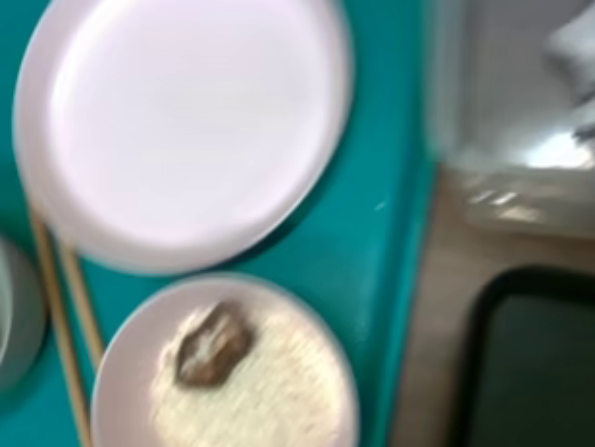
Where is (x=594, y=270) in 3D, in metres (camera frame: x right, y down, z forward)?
(0.128, 0.021, 0.279)

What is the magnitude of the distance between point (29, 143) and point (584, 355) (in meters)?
0.293

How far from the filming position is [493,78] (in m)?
0.297

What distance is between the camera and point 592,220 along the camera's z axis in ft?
0.924

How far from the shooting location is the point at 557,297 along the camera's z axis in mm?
279

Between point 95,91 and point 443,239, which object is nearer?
point 443,239

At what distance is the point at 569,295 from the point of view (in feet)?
0.913

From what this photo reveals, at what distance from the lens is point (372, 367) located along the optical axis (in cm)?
29.2

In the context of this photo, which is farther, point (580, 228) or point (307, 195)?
point (307, 195)

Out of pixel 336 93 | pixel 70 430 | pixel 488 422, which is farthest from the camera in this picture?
pixel 70 430

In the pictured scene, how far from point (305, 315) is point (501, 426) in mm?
99

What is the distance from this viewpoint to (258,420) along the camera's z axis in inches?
11.31

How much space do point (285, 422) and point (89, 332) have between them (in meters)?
0.119

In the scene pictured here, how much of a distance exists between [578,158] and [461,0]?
0.299ft

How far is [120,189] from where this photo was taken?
333mm

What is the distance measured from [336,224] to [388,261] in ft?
0.102

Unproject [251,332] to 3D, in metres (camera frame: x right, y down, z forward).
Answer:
(-0.022, 0.050, 0.286)

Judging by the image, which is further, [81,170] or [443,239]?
[81,170]

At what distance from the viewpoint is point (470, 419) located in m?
0.279

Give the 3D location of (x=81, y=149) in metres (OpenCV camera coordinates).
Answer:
(-0.119, -0.041, 0.340)

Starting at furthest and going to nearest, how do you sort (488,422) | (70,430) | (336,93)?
(70,430) > (336,93) > (488,422)

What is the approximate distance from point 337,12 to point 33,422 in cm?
26.8

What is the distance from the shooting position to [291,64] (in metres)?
0.320
